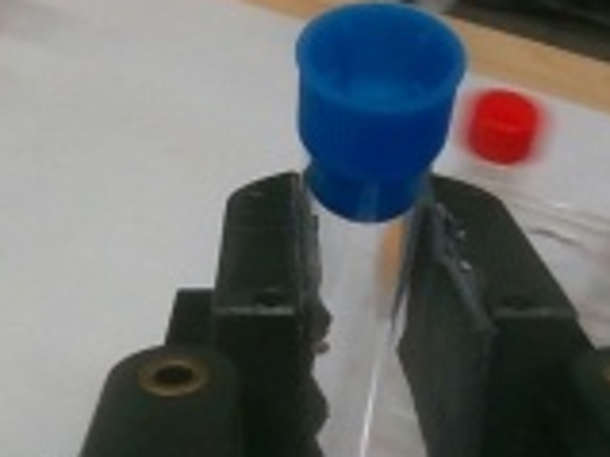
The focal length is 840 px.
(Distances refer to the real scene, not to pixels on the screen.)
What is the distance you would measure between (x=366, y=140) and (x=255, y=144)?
32.9cm

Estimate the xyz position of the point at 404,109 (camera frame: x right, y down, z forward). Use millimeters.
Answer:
(8, -10, 69)

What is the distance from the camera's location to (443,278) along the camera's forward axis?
0.09m

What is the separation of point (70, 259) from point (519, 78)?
30.9 centimetres

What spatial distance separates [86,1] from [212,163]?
0.16 metres

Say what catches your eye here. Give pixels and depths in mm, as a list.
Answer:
- blue-capped tube (374,155): 72 mm

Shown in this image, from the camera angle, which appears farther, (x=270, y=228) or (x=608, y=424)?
(x=270, y=228)

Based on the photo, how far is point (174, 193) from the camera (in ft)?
1.19

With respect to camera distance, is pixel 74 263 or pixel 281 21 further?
pixel 281 21

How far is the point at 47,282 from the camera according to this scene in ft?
1.04

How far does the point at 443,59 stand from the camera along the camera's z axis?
0.232 ft

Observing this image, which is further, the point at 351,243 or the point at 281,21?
the point at 281,21

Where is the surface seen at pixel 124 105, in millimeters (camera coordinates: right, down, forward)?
(-89, -61, 409)

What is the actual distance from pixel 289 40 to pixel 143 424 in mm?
430

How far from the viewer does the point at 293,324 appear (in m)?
0.07

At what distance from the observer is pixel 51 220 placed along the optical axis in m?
0.34

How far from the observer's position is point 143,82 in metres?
0.42

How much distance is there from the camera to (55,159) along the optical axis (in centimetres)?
37.1
